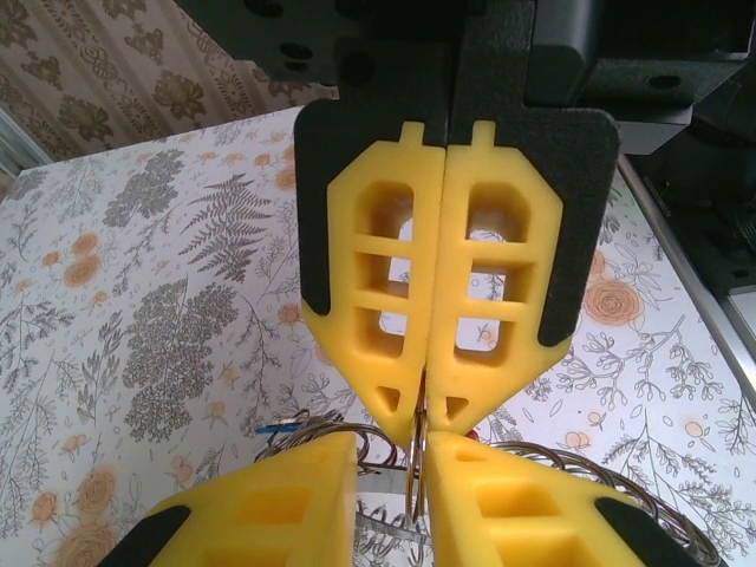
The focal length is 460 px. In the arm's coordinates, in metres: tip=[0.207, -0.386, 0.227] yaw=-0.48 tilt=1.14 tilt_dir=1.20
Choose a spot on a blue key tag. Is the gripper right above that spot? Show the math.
Blue key tag: pixel (280, 424)
Spot straight below the gripper: (390, 452)
Gap right in the image: about -0.117 m
Gap up in the image: about 0.089 m
Image right, in the arm's axes = (cos(yaw), sin(yaw)) = (cos(-0.48), sin(-0.48)) = (0.887, -0.462)
Image up, in the arm's axes = (-sin(yaw), cos(yaw)) = (0.462, 0.887)
Move = gap right * image right + gap up * image up = -0.117 * (0.887, -0.462) + 0.089 * (0.462, 0.887) = (-0.063, 0.133) m
New position = tip + move = (0.207, -0.386) + (-0.063, 0.133) = (0.144, -0.253) m
Length of the move = sqrt((-0.063)^2 + 0.133^2) = 0.147 m
Lined up (within 0.02 m)? 0.147 >= 0.02, so no
